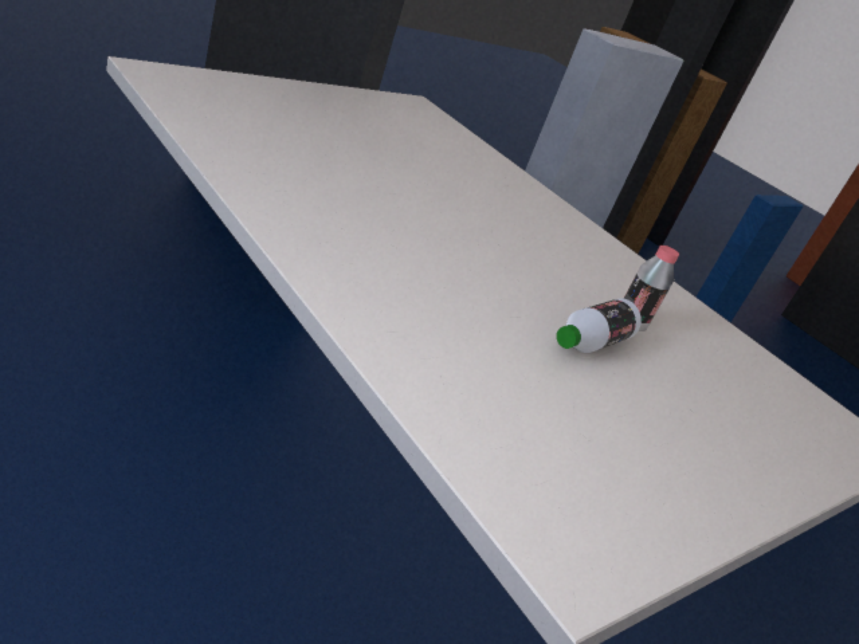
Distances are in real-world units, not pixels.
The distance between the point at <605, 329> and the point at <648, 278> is 151 mm.
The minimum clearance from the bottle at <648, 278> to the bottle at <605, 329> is 48 mm.
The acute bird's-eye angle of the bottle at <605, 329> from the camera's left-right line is 44 deg.
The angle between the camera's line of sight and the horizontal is 30 deg.
